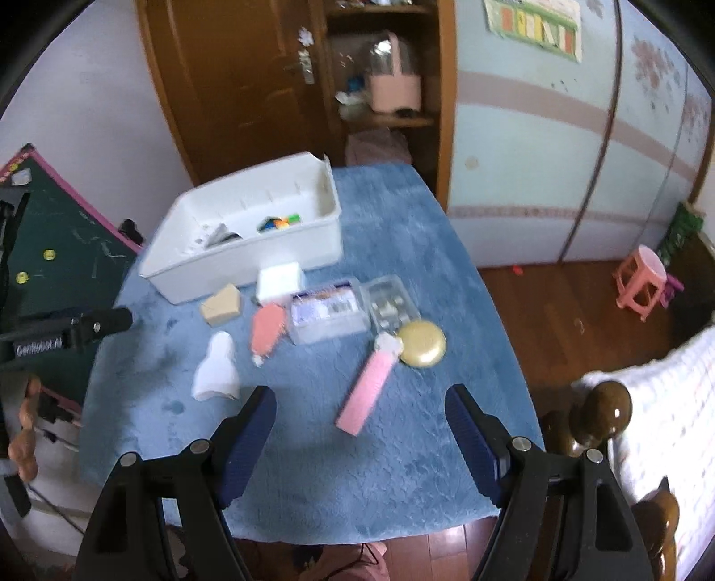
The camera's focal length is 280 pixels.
farther from lens, the white bin at (250, 268) or the pink bar at (369, 389) ... The white bin
the surface at (380, 525) depth estimate ... 189 millimeters
depth at the gold disc at (422, 344) ... 270 millimeters
the white block at (279, 277) or the blue cloth-covered table at (402, 469) nearer camera ... The blue cloth-covered table
farther target (the surface at (433, 115), the beige wedge at (221, 304)) ... The surface at (433, 115)
viewer distance to the surface at (361, 314) ... 287 millimeters
camera range to the surface at (153, 235) ... 509 millimeters
